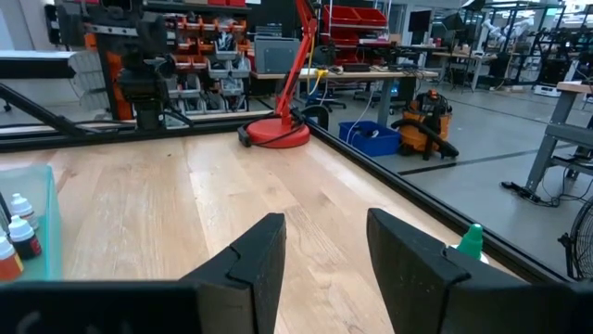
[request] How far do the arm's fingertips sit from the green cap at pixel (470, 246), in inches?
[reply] approximately 5 inches
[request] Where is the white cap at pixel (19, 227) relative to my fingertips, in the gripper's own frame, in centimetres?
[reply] 29 centimetres left, 11 centimetres down, 17 centimetres forward
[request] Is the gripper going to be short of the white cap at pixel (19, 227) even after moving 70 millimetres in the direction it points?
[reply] yes
